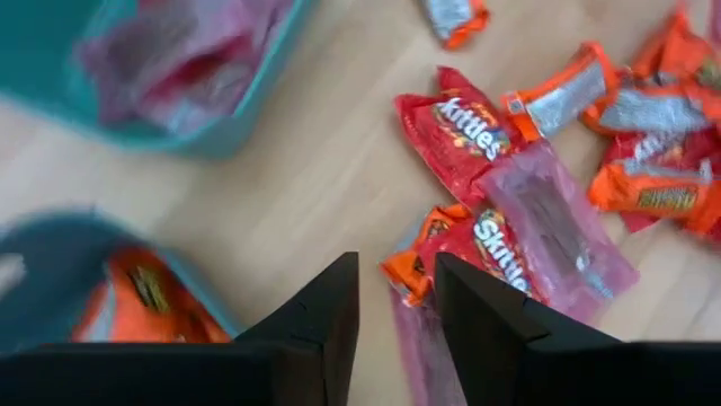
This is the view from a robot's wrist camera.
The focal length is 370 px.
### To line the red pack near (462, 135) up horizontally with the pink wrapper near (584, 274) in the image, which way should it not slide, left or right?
Left.

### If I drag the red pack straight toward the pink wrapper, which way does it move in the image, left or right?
Right.

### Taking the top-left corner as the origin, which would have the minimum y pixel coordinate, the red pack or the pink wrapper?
The red pack.

